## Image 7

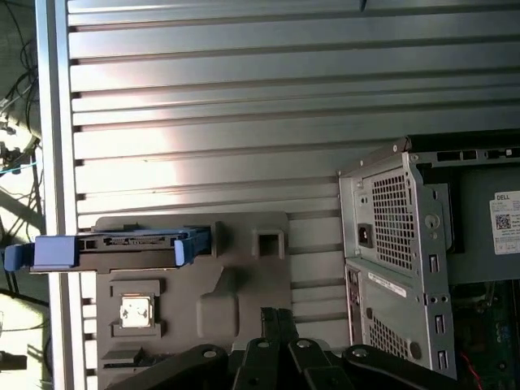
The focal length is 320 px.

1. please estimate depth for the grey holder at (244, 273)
36.5 centimetres
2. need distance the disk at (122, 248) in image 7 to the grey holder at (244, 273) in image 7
17.5 centimetres
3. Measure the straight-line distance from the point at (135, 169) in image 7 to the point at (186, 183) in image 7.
6.3 centimetres
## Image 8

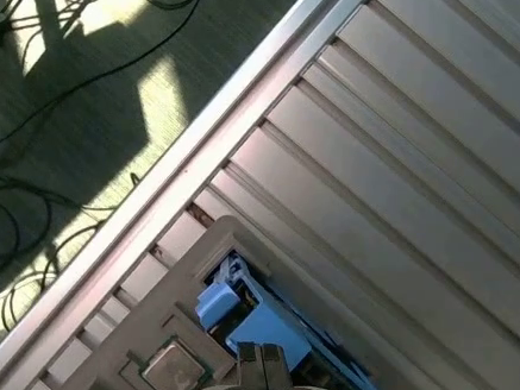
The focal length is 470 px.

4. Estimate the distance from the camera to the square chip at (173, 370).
31.5 centimetres
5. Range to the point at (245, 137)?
34.3 centimetres
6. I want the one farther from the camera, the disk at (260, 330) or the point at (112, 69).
the point at (112, 69)
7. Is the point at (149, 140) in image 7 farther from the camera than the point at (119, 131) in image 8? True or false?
false
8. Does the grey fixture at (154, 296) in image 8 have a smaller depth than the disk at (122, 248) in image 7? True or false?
false
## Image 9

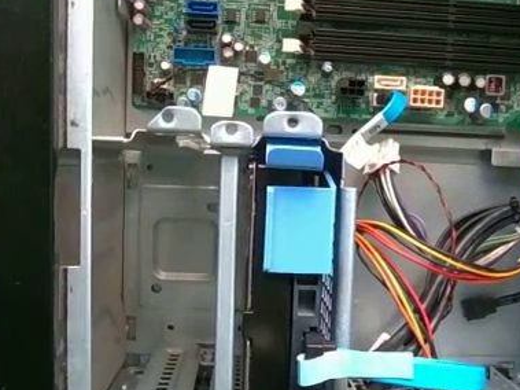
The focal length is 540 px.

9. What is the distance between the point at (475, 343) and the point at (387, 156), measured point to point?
13.3 centimetres
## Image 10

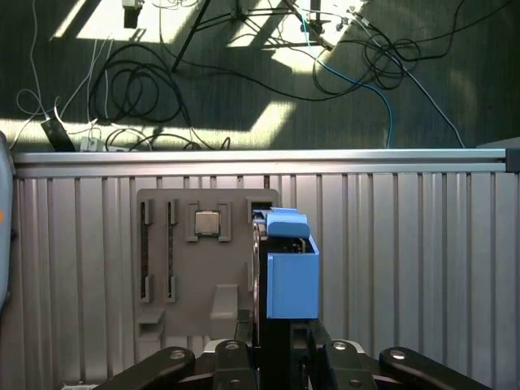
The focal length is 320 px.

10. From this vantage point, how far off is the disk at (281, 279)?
11.6 centimetres
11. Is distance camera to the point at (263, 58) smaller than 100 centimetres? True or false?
false
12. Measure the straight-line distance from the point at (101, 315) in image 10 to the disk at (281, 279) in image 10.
45.7 centimetres
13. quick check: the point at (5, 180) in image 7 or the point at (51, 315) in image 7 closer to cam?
the point at (51, 315) in image 7
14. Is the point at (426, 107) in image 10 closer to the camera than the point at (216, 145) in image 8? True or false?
false
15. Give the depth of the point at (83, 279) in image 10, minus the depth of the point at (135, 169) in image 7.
10.1 centimetres
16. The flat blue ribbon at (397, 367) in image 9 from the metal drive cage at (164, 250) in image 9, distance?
18.8 centimetres
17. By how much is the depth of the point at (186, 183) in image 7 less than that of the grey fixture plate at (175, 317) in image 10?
9.8 centimetres
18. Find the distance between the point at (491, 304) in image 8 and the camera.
34.8 centimetres
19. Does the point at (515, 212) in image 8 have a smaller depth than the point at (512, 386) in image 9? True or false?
false
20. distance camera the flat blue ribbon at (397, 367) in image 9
15.7 centimetres
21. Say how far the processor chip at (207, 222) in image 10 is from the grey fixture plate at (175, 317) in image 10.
14.9 centimetres
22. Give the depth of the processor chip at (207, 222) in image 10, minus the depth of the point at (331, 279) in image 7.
8.7 centimetres
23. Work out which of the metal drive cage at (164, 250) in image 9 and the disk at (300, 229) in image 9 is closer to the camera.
the disk
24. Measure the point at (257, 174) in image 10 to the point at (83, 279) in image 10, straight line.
30.1 centimetres
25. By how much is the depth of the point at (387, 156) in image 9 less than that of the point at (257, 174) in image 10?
18.2 centimetres
